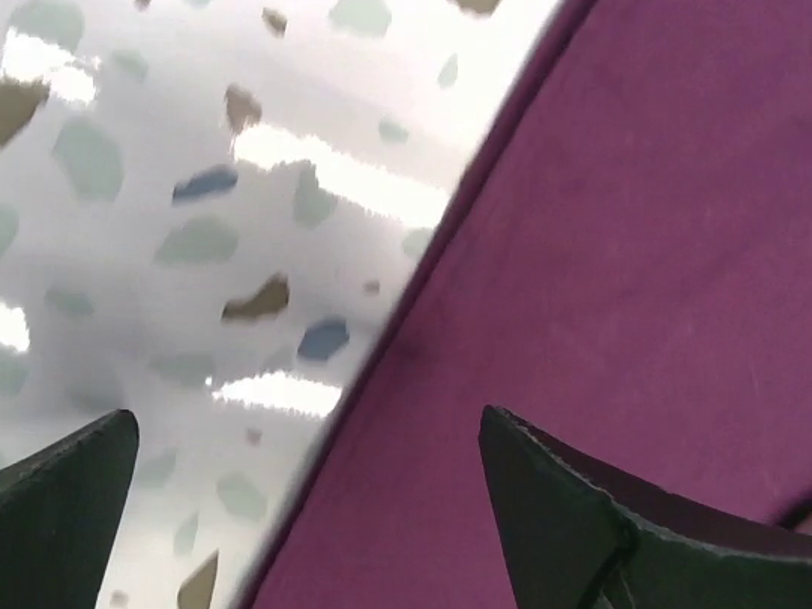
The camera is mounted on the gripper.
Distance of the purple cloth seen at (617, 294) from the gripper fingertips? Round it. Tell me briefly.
Distance is 11 centimetres.
